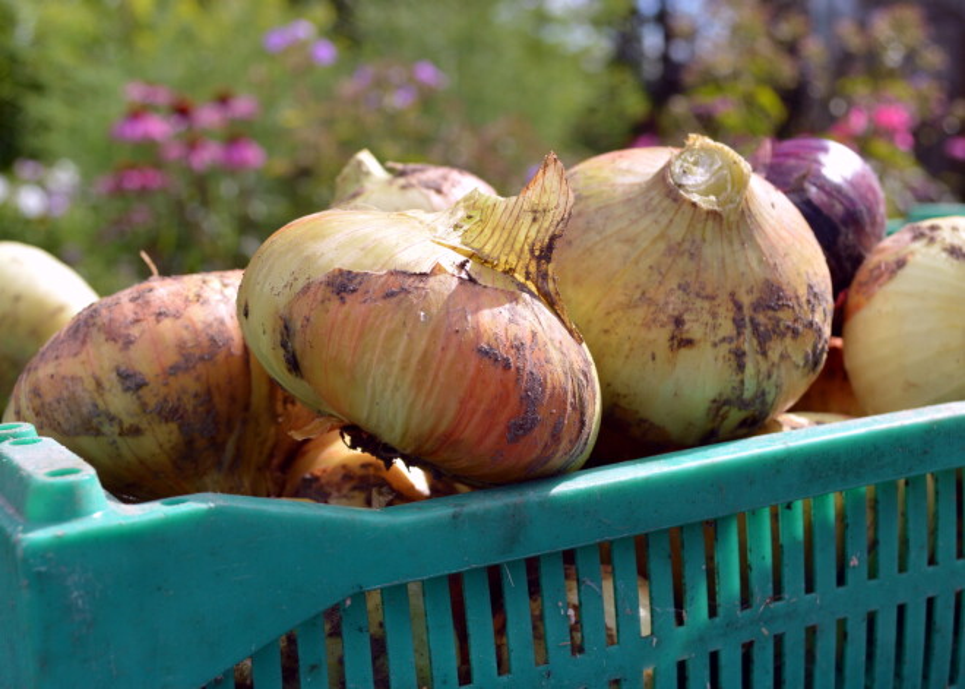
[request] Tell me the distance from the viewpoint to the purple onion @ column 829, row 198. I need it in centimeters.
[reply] about 53.5 cm
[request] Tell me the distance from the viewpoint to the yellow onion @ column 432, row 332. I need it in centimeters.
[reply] about 42.1 cm
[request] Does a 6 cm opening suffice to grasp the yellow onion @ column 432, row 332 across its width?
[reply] nope
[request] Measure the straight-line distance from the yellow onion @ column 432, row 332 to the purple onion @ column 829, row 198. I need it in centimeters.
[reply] about 17.8 cm
